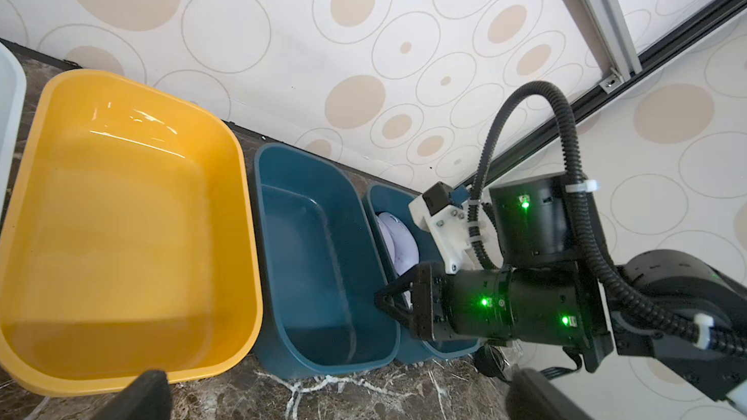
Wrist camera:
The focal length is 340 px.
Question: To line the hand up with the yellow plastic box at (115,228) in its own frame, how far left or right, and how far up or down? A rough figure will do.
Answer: Left 0.19 metres; down 0.07 metres

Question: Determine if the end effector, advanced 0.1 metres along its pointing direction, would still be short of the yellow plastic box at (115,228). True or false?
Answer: True

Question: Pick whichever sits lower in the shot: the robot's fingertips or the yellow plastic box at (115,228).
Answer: The robot's fingertips

